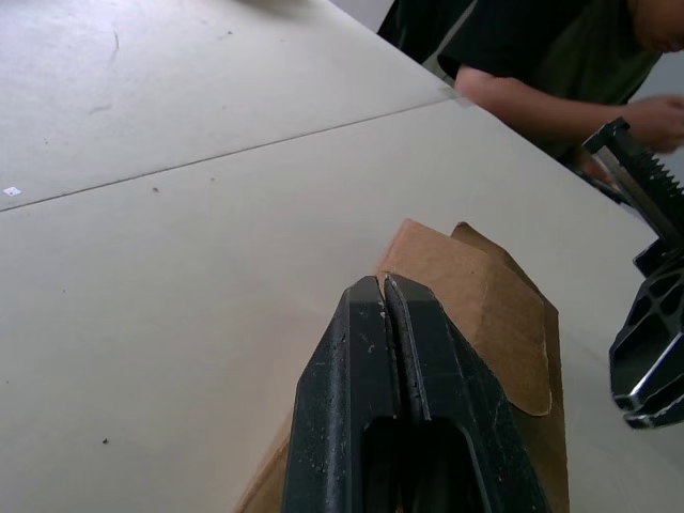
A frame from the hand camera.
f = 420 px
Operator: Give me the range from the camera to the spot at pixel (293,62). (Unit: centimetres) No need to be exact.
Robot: It's roughly 39 cm from the lens.
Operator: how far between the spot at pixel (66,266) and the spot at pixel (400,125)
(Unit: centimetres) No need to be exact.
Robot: 31 cm or so.
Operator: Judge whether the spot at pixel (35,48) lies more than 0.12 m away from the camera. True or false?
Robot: true
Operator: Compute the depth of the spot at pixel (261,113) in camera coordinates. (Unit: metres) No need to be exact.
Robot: Around 0.30 m.
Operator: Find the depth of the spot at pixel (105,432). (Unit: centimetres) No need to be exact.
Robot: Roughly 12 cm from the viewpoint.
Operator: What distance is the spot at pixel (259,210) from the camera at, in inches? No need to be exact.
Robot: Around 9 in.
